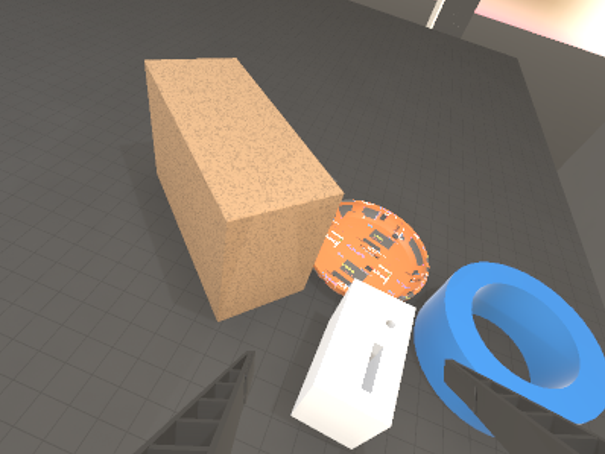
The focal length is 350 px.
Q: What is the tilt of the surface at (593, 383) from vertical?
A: 90 degrees
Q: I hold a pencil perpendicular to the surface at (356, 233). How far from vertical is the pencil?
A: 0 degrees
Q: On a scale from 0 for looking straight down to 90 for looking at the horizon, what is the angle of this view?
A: 43 degrees
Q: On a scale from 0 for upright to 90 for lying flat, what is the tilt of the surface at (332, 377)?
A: 90 degrees
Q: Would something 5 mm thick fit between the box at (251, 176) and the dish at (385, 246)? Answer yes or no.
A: yes
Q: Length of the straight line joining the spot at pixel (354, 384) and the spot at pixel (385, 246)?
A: 168 mm
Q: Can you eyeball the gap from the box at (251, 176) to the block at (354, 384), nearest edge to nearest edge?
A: 32 mm
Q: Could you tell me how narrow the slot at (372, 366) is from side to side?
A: 6 mm
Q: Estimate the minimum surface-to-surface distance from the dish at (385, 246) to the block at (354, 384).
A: 16 mm
